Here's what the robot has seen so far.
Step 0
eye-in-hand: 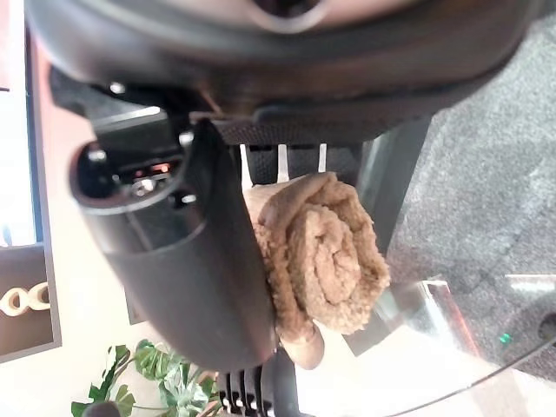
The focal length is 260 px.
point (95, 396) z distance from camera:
113.3 cm
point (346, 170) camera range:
12.4 cm
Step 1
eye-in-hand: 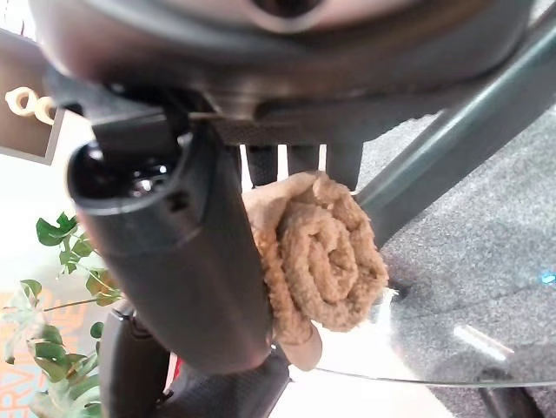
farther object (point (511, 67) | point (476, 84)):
point (511, 67)
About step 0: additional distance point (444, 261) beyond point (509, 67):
10.9 cm
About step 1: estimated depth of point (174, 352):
8.6 cm
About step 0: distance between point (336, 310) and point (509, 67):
62.0 cm
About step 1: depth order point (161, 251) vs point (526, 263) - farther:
point (526, 263)
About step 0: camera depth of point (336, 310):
9.2 cm
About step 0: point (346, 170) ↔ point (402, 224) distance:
58.8 cm
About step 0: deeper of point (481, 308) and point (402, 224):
point (402, 224)
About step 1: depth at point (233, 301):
8.0 cm
